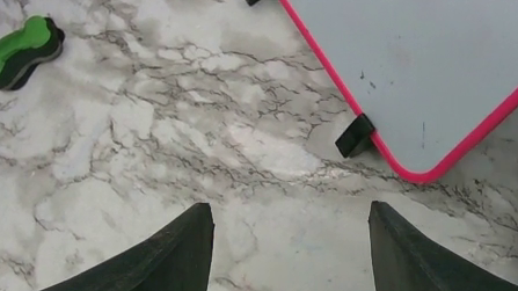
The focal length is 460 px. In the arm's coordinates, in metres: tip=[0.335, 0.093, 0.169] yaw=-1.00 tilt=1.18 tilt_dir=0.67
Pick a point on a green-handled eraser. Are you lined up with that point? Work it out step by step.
Green-handled eraser: at (6, 64)
Going straight down, the gripper lands at: (359, 251)
Gap right in the image ≈ -0.292 m
Gap up in the image ≈ 0.164 m
Image right, in the arm's axes = (cos(yaw), sin(yaw)) = (cos(-1.00), sin(-1.00)) = (0.540, -0.841)
Image up, in the arm's axes = (-sin(yaw), cos(yaw)) = (0.841, 0.540)
Move = gap right × image right + gap up × image up = -0.292 × (0.540, -0.841) + 0.164 × (0.841, 0.540) = (-0.020, 0.334) m
Target = tip + move = (0.335, 0.093) + (-0.020, 0.334) = (0.315, 0.427) m
Distance to move = √((-0.020)² + 0.334²) = 0.335 m
Lined up (within 0.02 m)? 0.335 ≥ 0.02, so no
